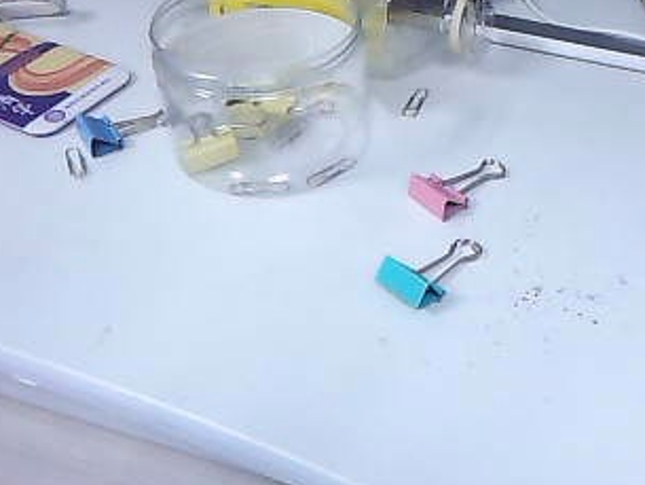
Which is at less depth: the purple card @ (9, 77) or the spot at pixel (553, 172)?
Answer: The spot at pixel (553, 172).
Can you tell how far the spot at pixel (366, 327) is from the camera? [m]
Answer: 0.392 metres.
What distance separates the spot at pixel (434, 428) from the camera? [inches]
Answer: 13.9 inches.
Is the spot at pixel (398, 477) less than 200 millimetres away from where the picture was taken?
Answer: No.
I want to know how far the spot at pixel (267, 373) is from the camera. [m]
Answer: 0.380 metres.
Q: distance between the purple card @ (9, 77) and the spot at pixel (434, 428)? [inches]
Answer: 12.8 inches.
